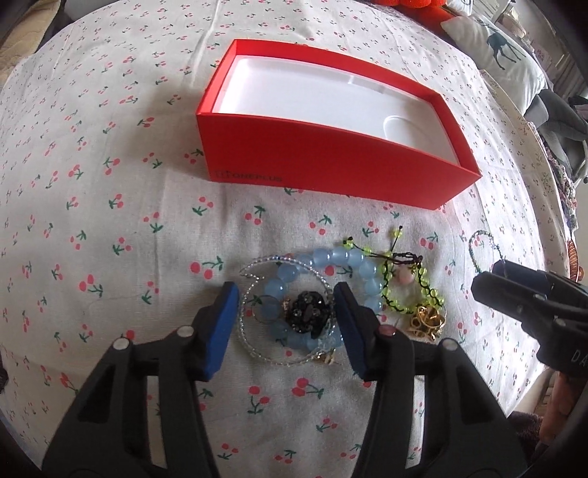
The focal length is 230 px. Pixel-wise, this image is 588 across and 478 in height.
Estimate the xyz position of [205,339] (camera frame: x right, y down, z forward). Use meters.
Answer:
(-0.029, 0.039, 0.071)

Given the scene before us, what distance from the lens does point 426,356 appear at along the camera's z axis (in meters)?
0.063

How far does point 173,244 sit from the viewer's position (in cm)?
11.6

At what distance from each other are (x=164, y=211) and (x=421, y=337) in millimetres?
185

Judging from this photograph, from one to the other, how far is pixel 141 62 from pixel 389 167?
0.837ft

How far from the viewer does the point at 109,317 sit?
3.71 inches

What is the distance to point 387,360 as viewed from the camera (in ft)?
0.199

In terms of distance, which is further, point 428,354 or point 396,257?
point 396,257

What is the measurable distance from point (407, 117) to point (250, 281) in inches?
6.52

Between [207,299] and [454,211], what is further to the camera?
[454,211]

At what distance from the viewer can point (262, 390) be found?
0.099 m

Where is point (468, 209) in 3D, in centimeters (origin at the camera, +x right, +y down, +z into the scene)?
(18.4, -2.2, 16.9)

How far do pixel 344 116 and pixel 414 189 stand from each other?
6.7 cm

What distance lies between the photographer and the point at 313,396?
0.101 metres

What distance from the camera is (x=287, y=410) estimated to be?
9.6 cm

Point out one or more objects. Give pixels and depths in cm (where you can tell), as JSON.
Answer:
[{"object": "pillow", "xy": [495, 48]}, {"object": "pale blue bead bracelet", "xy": [352, 261]}, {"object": "open red box", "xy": [330, 161], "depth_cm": 11.6}, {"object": "yellow-green bead bracelet", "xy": [408, 290]}]

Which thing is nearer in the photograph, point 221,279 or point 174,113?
point 221,279

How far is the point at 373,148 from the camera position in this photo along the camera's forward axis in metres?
0.102
